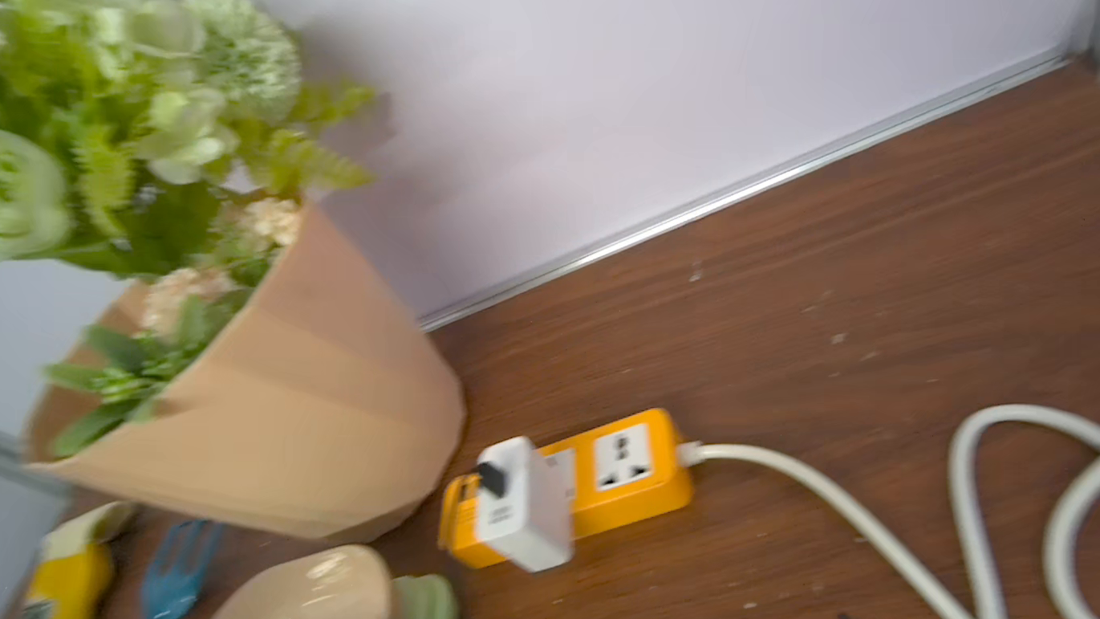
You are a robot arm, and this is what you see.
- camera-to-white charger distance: 27.3 centimetres.
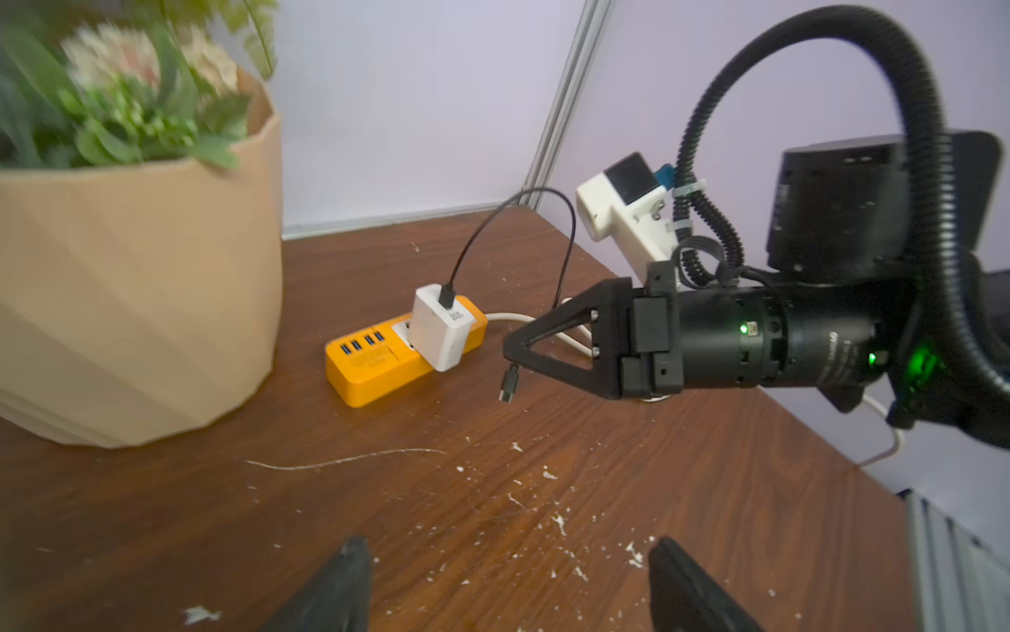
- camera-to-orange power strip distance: 29.9 centimetres.
